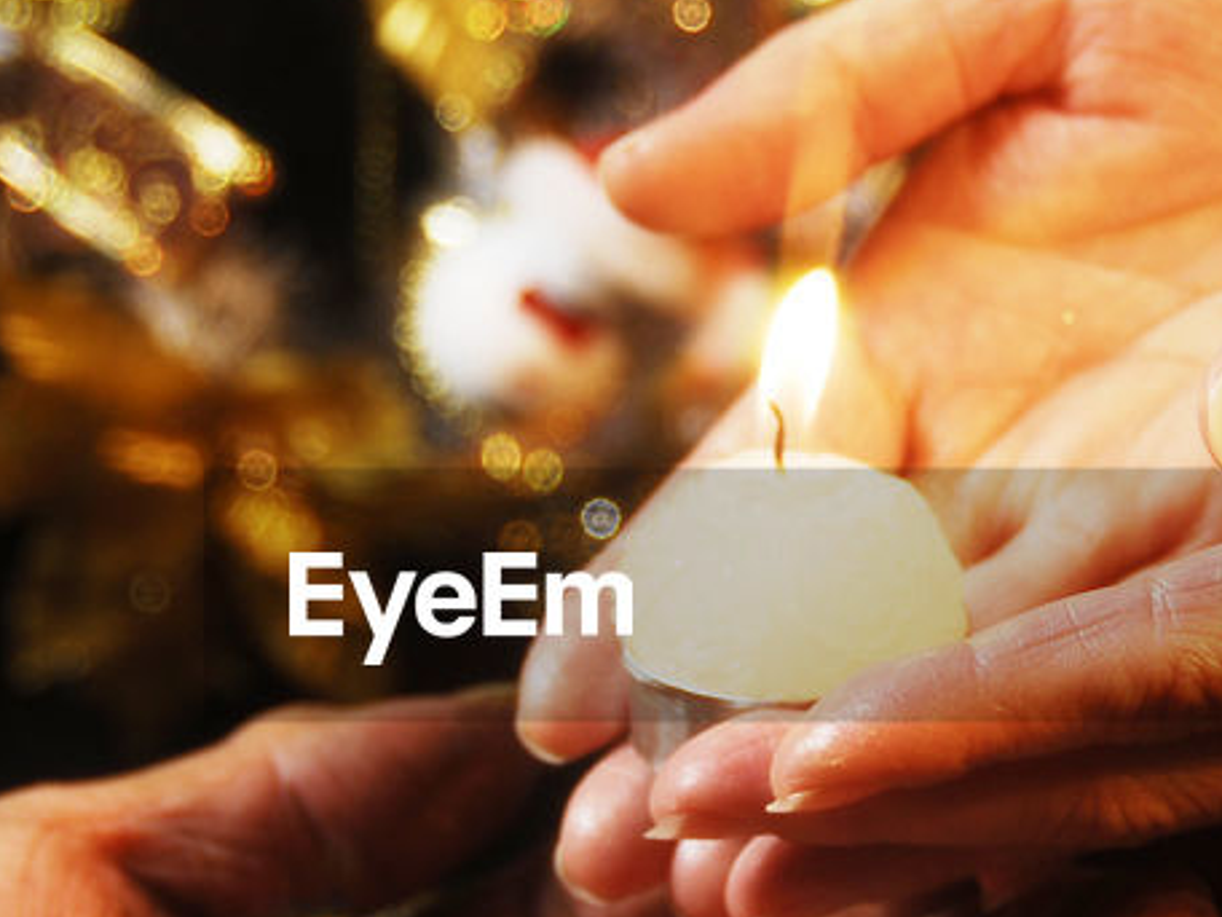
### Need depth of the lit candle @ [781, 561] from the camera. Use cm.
24.3

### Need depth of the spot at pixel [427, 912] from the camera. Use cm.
28.2

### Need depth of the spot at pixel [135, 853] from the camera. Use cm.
28.9

